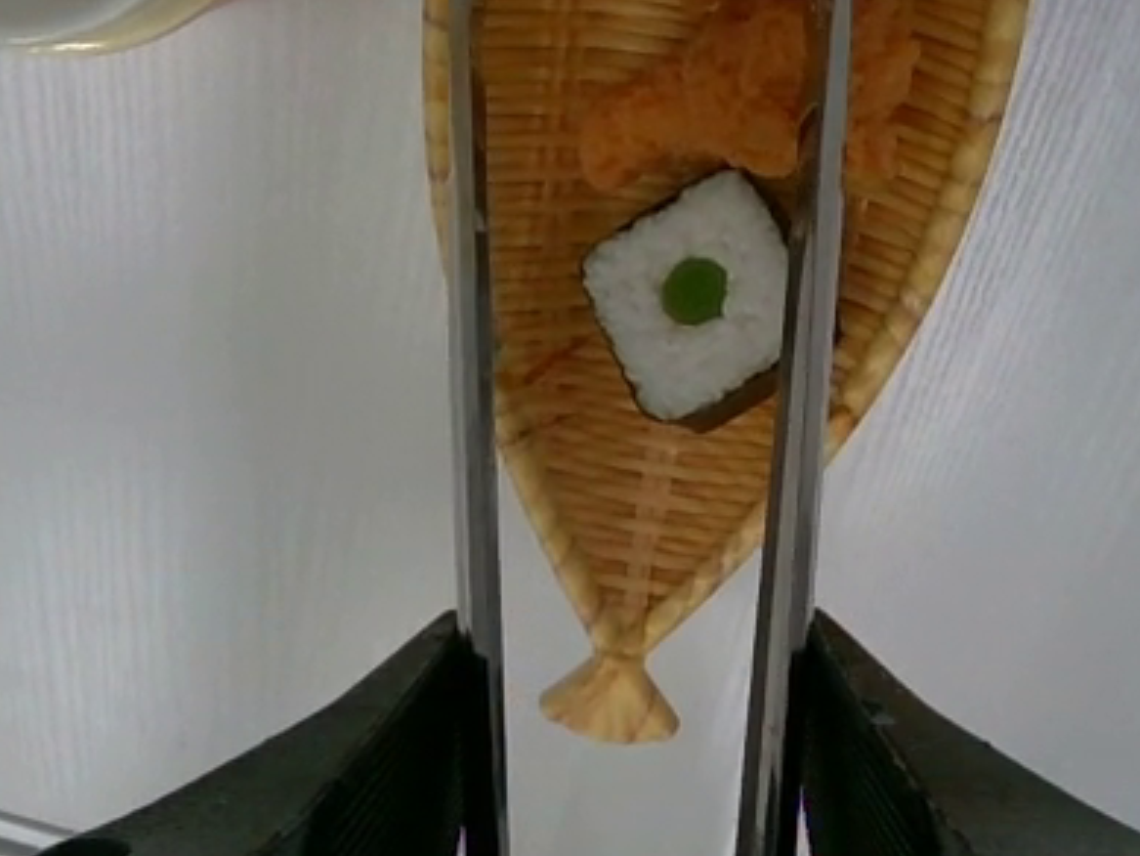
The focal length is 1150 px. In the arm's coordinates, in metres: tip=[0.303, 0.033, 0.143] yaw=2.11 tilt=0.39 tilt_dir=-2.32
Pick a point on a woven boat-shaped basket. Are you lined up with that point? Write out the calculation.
Woven boat-shaped basket: at (643, 505)
Going straight down, the gripper lands at: (688, 349)
Error right in the image ≈ -0.009 m
Error up in the image ≈ -0.041 m
Image right, in the arm's axes = (cos(yaw), sin(yaw)) = (cos(2.11), sin(2.11)) = (-0.513, 0.858)
Image up, in the arm's axes = (-sin(yaw), cos(yaw)) = (-0.858, -0.513)
Move = error right × image right + error up × image up = -0.009 × (-0.513, 0.858) + (-0.041) × (-0.858, -0.513) = (0.040, 0.013) m
New position = tip + move = (0.303, 0.033) + (0.040, 0.013) = (0.343, 0.046) m
Distance to move = √(0.040² + 0.013²) = 0.042 m
Lined up (within 0.02 m)? 0.042 ≥ 0.02, so no
